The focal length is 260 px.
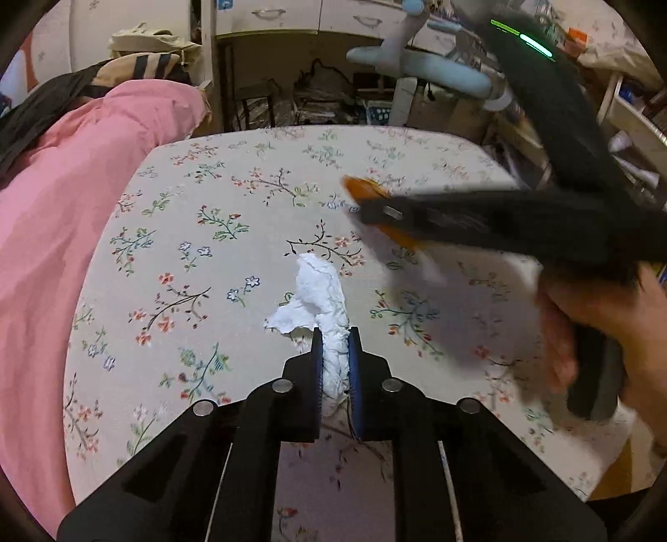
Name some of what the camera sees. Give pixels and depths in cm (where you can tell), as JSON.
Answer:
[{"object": "white tissue", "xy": [323, 300], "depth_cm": 12.3}, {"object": "floral table", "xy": [200, 234], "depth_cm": 17.0}, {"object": "pink blanket", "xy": [62, 200]}]

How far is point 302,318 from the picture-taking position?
132mm

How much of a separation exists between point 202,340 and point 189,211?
0.115 meters

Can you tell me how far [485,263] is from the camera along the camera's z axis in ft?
0.609

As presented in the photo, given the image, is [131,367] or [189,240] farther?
[189,240]

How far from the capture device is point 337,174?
233mm

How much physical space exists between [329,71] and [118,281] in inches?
61.63

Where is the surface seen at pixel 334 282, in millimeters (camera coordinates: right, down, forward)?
(1, 5, 128)

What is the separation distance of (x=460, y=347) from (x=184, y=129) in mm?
488

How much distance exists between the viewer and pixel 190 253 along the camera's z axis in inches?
6.24

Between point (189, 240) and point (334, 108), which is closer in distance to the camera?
point (189, 240)

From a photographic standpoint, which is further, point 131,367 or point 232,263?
point 232,263

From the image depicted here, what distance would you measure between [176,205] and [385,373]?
20.5 cm

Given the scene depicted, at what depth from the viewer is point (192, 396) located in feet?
0.343

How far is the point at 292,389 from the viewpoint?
2.96 inches

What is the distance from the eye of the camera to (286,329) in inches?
5.32

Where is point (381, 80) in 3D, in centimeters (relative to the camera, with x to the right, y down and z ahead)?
(29.2, -112.2, 118.7)

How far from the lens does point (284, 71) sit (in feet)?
3.730
